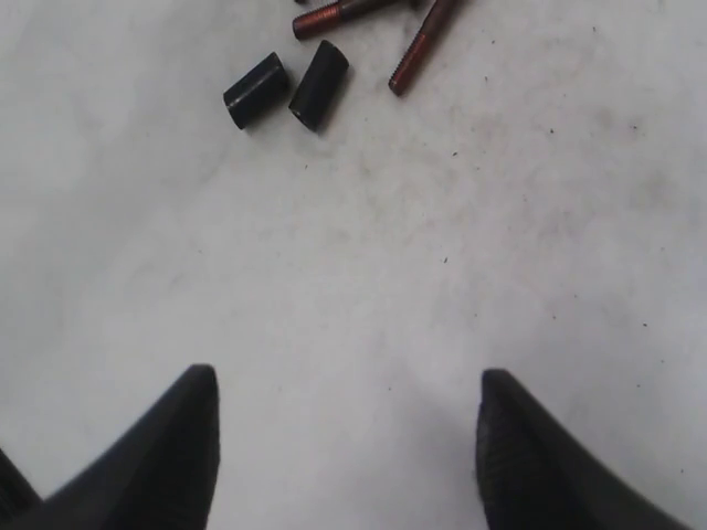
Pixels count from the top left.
Q1. Please report the distance between the lens and the point at (254,176). (in centimetres) Leave out the unit.
A1. 27

Q2. Please report the distance between the lens and the point at (618,81). (in centimetres) Leave out the unit.
A2. 23

Q3. Please report the distance between the lens and the point at (267,507). (in centimetres) Leave out the unit.
A3. 26

Q4. Please report the distance between the lens and the point at (403,403). (in centimetres) Leave out the unit.
A4. 25

Q5. Please report the distance between the lens and the point at (583,219). (in centimetres) Leave out the unit.
A5. 23

